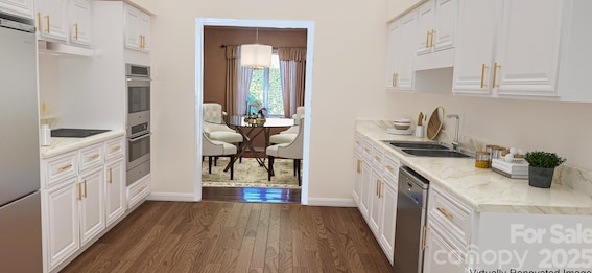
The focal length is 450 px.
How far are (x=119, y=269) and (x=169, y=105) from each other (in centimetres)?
213

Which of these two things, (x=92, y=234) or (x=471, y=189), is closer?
(x=471, y=189)

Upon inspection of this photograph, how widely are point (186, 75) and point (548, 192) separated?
374cm

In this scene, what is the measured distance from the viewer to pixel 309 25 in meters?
4.87

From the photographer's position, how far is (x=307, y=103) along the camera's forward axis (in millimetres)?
4978

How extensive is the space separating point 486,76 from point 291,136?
16.6ft

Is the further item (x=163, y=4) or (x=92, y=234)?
(x=163, y=4)

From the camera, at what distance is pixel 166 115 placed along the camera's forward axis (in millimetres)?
4902

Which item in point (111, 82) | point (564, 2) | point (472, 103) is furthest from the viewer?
point (111, 82)

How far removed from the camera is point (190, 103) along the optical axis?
16.0 feet

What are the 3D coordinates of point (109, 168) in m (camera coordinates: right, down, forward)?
(-1.59, 0.28, 3.76)

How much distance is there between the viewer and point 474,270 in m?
1.94

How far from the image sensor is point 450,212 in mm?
2182

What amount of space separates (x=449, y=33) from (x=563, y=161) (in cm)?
119

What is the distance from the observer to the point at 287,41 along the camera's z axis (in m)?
8.46

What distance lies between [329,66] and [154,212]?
7.94 ft

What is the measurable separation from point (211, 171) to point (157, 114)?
2068 millimetres

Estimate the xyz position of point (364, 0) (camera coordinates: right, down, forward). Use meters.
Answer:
(0.74, -1.46, 4.80)

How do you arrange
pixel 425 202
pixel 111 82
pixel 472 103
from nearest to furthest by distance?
pixel 425 202 < pixel 472 103 < pixel 111 82

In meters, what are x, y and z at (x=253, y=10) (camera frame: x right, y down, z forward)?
(-0.47, -1.36, 4.81)

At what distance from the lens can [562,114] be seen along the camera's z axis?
238 centimetres

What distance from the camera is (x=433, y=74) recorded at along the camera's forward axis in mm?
3832
